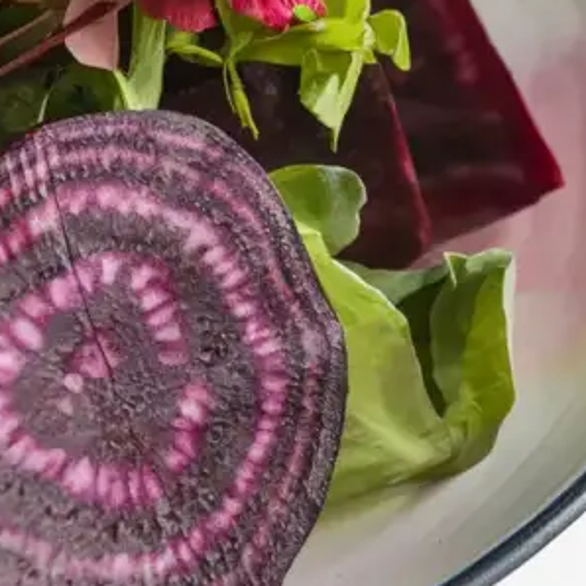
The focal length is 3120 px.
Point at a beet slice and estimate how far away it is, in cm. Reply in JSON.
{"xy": [91, 400], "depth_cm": 33.5}
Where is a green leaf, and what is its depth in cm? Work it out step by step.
Location: (378, 388)
Edge pixels: (317, 233), (402, 482)
Size in pixels = sqrt((402 - 317)^2 + (482 - 233)^2) = 263 px
Actual size: about 3.0 cm
Depth = focal length * actual size / size in pixels = 3120 * 3.0 / 263 = 35.6 cm
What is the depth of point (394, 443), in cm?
35.9
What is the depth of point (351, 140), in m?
0.38
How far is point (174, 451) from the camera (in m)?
0.34
